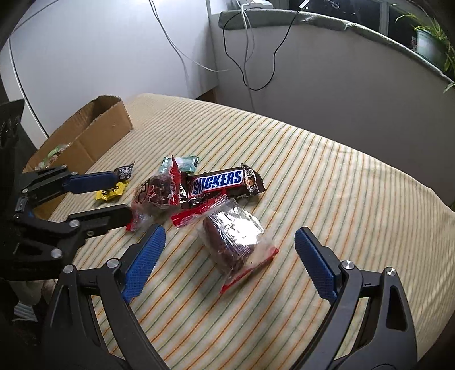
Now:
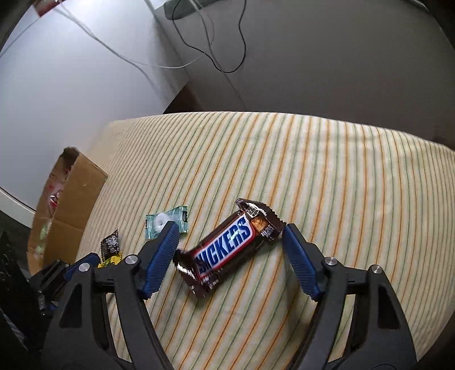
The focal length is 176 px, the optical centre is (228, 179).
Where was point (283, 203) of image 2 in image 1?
[268, 171]
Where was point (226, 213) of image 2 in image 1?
[227, 167]
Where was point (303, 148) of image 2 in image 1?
[291, 144]
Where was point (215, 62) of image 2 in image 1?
[244, 77]
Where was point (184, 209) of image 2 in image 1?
[196, 158]
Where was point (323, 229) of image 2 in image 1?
[293, 192]
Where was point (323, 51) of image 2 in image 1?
[336, 94]
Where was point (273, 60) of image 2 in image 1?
[292, 90]
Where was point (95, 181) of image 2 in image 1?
[123, 127]
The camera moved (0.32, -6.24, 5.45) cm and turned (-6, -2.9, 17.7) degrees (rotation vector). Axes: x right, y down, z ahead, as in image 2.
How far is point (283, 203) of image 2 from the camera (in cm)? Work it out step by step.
Match in image 1: (268, 171)
Lens distortion: small
Without the rotation = (268, 171) rotated by (6, 2.9, -17.7) degrees = (271, 139)
Parallax in y = 139 − 203 = -64 px
Pixels from centre = 139 − 179 = -40 px
Depth = (focal length × move down − pixels from centre × move ahead) / parallax = (176 × (-6.24) − (-40) × 5.45) / (-64) = (-1098.24 − (-218)) / (-64) = -880.24 / (-64) = 13.8 cm
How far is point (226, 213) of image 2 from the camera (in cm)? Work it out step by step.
Match in image 1: (227, 167)
Lens distortion: small
Without the rotation = (227, 167) rotated by (6, 2.9, -17.7) degrees = (229, 148)
Parallax in y = 148 − 213 = -65 px
Pixels from centre = 148 − 179 = -31 px
Depth = (focal length × move down − pixels from centre × move ahead) / parallax = (176 × (-6.24) − (-31) × 5.45) / (-65) = (-1098.24 − (-168.95)) / (-65) = -929.29 / (-65) = 14.3 cm
